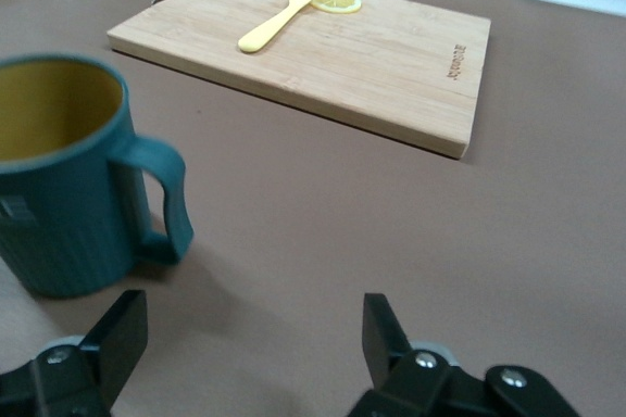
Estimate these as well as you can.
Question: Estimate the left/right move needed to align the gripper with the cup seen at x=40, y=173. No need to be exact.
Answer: 0.08 meters to the left

